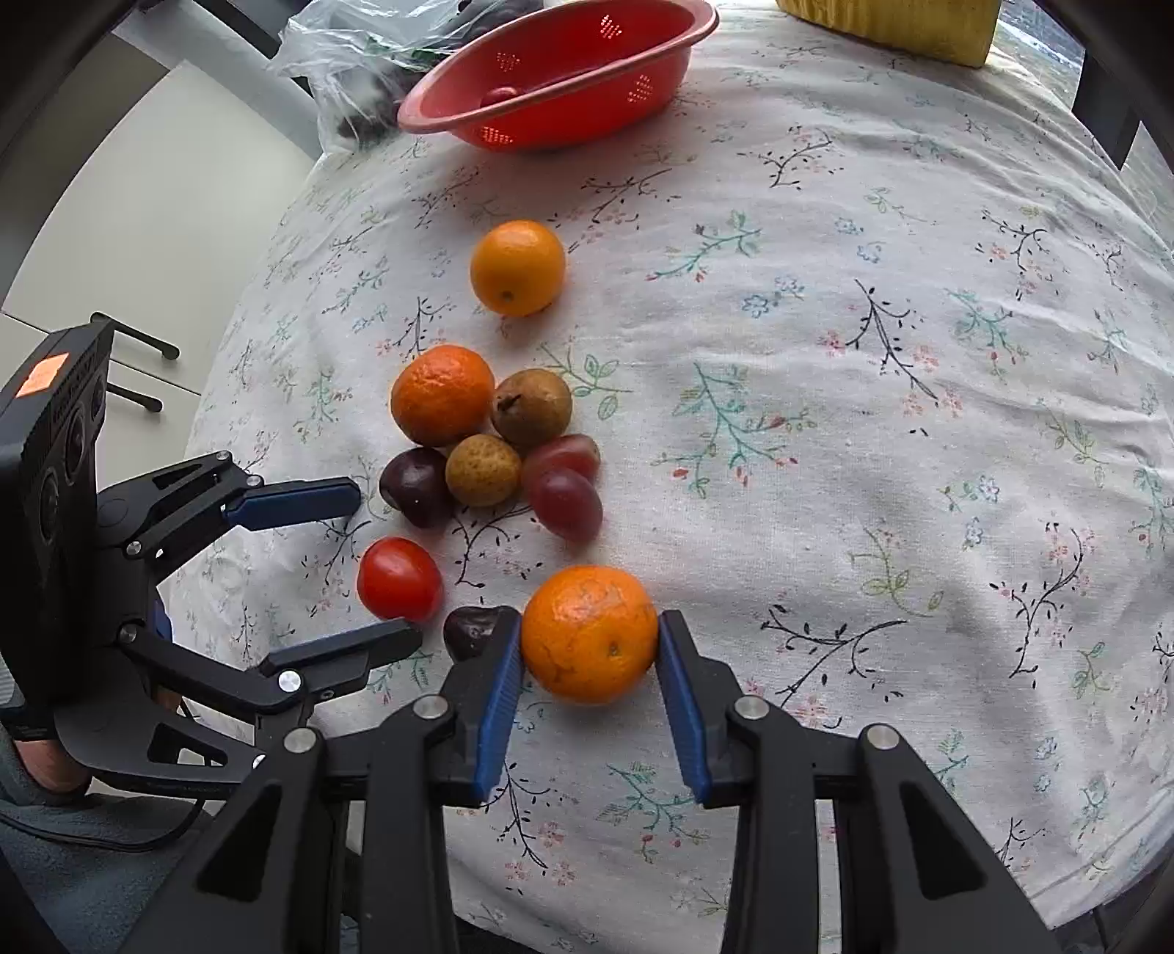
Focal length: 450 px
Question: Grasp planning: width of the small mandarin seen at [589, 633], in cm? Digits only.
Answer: 3.5

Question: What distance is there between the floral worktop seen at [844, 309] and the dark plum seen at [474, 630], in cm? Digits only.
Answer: 16.6

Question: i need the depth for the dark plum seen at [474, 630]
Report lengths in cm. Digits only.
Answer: 13.5

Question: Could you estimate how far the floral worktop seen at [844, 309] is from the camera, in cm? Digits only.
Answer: 12.8

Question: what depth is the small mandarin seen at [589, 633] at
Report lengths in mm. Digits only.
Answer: 106

